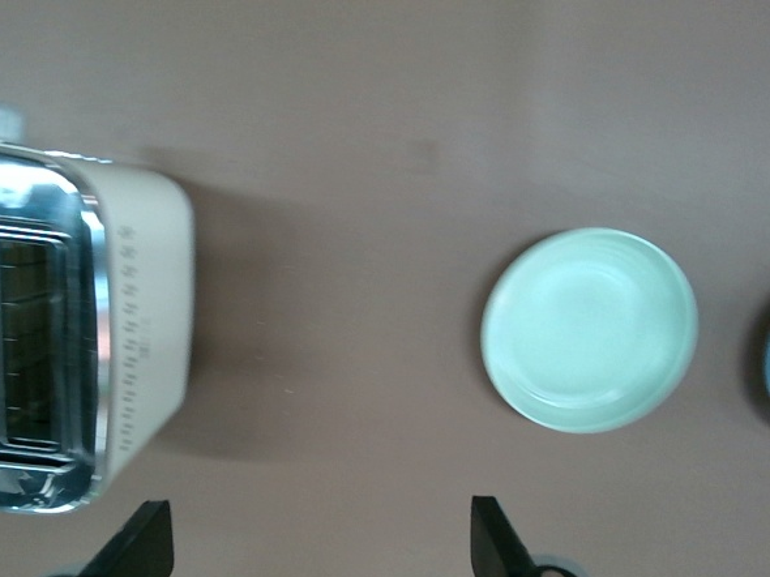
**Find the distance between the toaster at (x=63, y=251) and the camera. Use centimeters.**
30.9 cm

**How far above or below the gripper's pointing line does the toaster sit in the in-hand camera in centimeters?**
Up 9.1 cm

**Tell me whether the toaster is left or right of the end effector.**
Left

